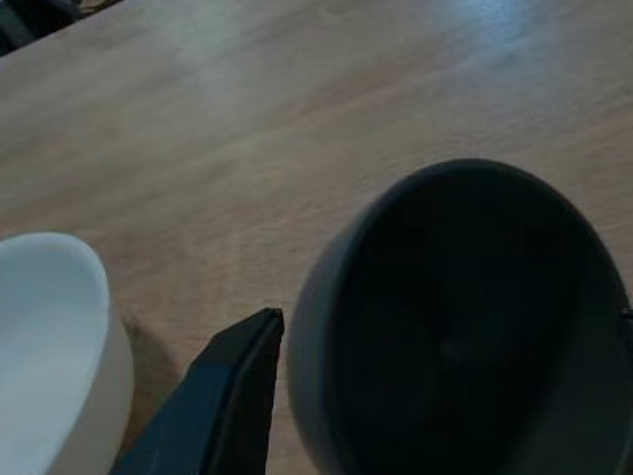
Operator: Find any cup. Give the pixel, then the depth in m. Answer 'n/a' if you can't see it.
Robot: (460, 350), 0.168 m
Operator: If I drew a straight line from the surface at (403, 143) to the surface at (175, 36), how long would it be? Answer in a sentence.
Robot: It's about 0.231 m.
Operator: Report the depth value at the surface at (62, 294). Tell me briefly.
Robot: Approximately 0.262 m.
